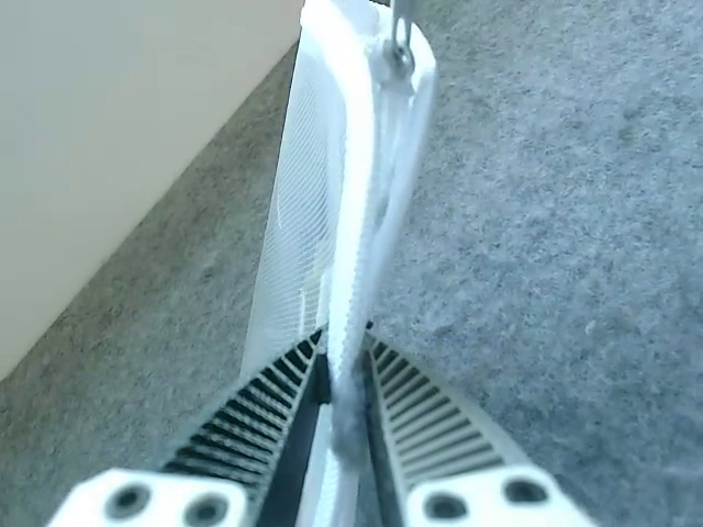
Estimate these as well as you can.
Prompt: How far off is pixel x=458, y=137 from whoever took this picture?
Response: 324 millimetres

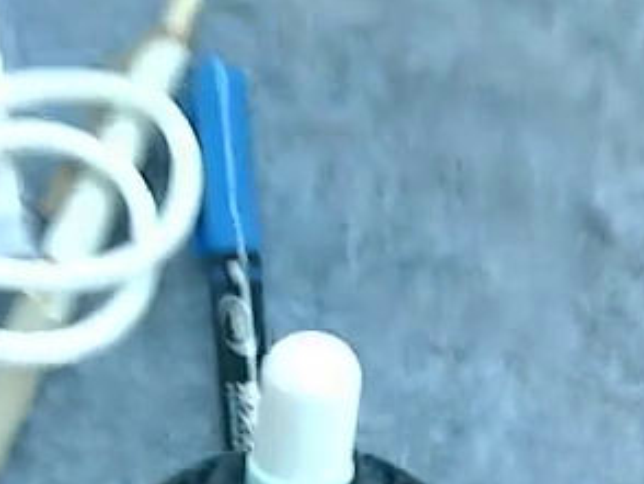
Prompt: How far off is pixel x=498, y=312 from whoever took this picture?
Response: 207 millimetres

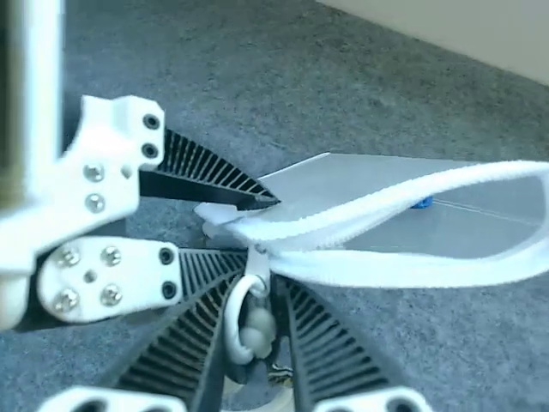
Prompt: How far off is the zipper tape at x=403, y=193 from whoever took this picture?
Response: 112 millimetres

